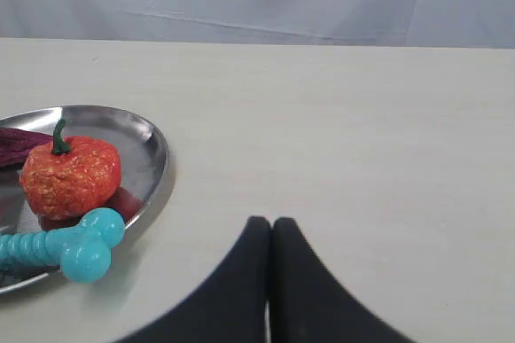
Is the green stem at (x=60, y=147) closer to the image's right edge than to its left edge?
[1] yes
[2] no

2

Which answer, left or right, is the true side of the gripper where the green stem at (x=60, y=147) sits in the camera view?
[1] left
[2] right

1

